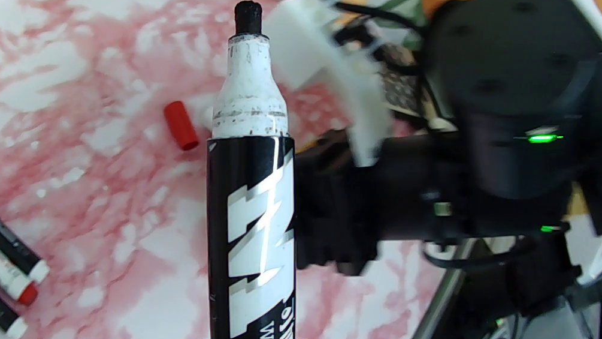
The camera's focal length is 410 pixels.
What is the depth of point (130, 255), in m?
0.252
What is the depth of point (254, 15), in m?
0.071
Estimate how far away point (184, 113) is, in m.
0.317
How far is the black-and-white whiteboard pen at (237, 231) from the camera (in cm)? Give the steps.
True size ≈ 1.4 cm
Opposite edges: (207, 232), (292, 231)
Size in the image = √((292 − 207)² + (232 − 231)²) = 85 px
Depth = focal length × true size ÷ size in the image = 410 × 1.4 ÷ 85 = 6.8 cm
